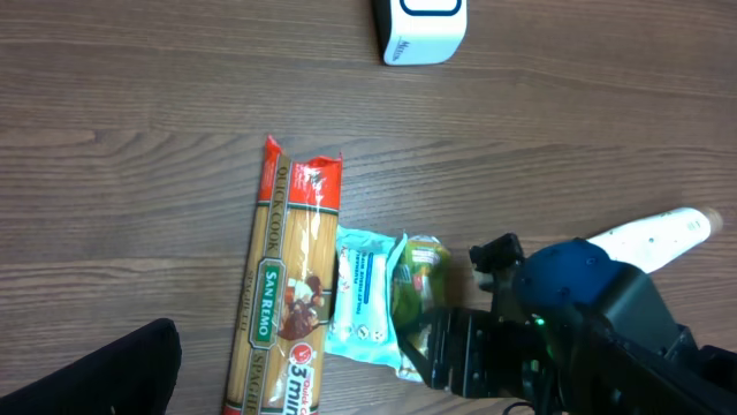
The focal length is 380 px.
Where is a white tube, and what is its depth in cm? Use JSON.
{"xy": [646, 242], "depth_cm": 45.6}
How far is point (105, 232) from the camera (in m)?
0.342
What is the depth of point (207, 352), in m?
0.349
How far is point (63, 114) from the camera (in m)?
0.349
